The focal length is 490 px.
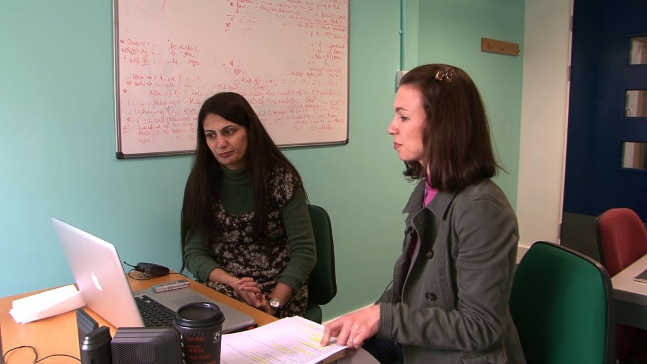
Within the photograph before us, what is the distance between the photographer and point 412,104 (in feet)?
4.00

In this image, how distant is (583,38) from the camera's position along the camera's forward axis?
4172 mm

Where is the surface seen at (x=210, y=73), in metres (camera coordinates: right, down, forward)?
(-0.52, -0.50, 2.25)

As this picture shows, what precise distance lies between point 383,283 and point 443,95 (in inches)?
91.5

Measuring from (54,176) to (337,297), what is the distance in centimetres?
174

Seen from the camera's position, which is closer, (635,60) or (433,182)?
(433,182)

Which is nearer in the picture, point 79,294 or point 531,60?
point 79,294

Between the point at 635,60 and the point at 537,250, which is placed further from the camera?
the point at 635,60

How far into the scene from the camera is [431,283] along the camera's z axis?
120cm

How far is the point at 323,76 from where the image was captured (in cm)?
274

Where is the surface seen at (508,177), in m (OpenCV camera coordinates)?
(1.77, -0.05, 4.62)

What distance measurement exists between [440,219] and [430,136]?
0.68 ft

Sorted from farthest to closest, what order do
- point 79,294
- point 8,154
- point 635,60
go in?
1. point 635,60
2. point 8,154
3. point 79,294

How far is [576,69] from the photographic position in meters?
4.22

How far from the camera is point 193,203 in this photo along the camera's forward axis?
1848 millimetres

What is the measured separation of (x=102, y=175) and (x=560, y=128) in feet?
12.7

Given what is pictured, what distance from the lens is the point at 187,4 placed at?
7.02 feet

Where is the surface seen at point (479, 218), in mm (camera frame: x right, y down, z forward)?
(355, 82, 1102)

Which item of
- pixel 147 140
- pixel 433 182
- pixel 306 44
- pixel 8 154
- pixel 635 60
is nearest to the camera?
pixel 433 182

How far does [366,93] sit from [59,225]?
2104mm

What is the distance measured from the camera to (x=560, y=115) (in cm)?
434

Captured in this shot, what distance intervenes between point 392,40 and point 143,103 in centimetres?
170

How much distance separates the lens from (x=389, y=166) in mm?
3236
